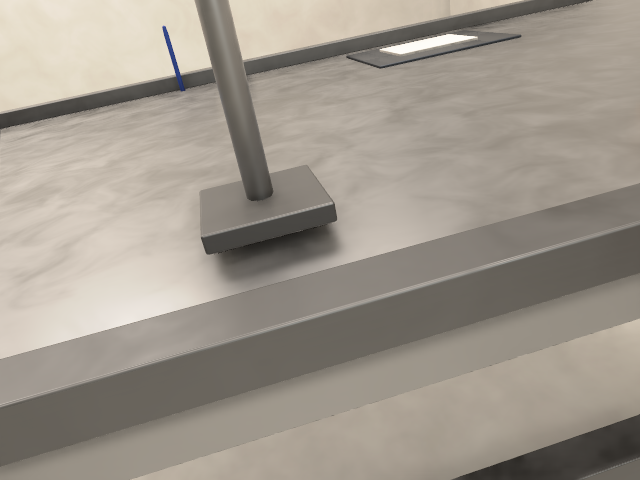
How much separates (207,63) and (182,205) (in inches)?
198.82

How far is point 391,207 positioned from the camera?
13.77 inches

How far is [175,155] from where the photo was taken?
1.911 ft

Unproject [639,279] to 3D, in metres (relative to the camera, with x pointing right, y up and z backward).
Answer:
(0.165, -0.020, -0.250)

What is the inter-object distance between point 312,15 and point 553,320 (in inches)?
211.86

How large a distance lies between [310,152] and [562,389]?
41.99 inches

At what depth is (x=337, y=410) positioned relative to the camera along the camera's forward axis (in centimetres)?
24.0

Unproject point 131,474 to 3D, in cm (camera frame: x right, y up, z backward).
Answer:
(-8.8, -11.0, -22.7)

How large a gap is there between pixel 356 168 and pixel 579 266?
241mm

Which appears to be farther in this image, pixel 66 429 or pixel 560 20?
pixel 560 20

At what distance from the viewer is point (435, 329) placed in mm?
219

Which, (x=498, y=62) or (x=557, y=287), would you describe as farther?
(x=498, y=62)

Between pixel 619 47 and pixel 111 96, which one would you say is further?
pixel 111 96

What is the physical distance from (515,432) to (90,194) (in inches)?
42.18

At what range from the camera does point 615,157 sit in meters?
0.359

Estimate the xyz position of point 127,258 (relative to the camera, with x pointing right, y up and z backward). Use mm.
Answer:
(-140, -13, -351)

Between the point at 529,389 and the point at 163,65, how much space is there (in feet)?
15.711

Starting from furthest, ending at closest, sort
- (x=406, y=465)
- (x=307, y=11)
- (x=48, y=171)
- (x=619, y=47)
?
(x=307, y=11) → (x=406, y=465) → (x=619, y=47) → (x=48, y=171)

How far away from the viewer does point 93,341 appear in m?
0.212

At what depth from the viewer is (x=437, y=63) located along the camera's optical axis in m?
0.814

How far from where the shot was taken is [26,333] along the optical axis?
0.934 ft

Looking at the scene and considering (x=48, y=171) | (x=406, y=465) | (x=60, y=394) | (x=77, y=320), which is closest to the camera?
(x=60, y=394)

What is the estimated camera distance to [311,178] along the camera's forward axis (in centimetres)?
36.5
